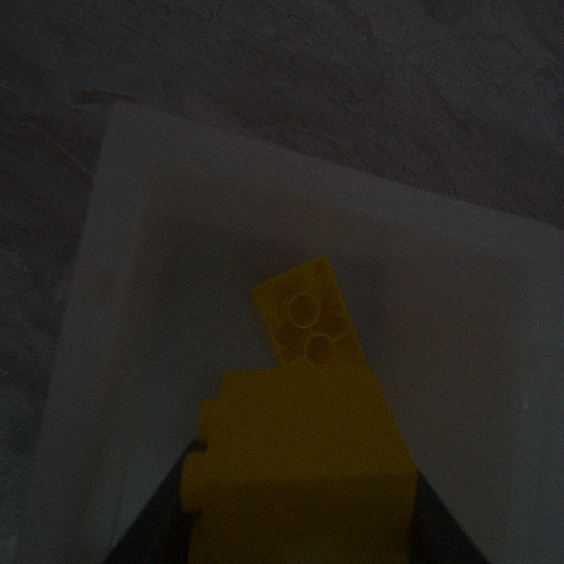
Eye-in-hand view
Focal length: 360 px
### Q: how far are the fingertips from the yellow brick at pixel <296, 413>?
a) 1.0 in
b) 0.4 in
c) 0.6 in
a)

